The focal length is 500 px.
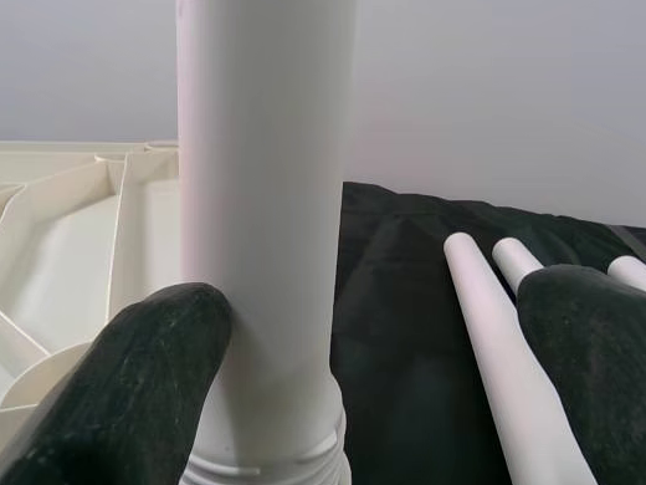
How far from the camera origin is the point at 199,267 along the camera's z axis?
10.1 cm

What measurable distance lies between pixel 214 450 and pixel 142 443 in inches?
1.90

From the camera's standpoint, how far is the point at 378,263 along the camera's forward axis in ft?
1.245

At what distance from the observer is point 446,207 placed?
1.666 ft

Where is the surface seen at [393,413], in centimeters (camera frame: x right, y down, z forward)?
(3.3, 7.9, 23.0)

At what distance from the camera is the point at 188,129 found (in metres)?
0.095

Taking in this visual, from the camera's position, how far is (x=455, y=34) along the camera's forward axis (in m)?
0.538

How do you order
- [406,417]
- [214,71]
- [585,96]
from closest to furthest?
[214,71]
[406,417]
[585,96]

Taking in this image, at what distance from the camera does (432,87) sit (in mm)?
561

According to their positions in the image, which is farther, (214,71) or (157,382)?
(214,71)

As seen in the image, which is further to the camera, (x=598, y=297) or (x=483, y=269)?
(x=483, y=269)

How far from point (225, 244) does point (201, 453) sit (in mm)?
45

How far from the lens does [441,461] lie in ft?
0.664

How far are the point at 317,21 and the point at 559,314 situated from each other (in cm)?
6.5

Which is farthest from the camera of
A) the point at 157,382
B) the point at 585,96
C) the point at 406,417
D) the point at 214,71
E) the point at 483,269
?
the point at 585,96

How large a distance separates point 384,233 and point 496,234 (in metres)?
0.110

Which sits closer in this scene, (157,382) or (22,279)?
(157,382)

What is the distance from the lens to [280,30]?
0.281 feet

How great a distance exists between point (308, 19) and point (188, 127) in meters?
0.030

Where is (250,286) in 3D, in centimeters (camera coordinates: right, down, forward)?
(-1.4, 0.9, 9.9)

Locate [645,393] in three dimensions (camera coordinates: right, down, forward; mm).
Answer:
(40, 19, 61)

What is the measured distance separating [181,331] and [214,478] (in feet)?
0.152

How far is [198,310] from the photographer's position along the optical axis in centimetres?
8.4
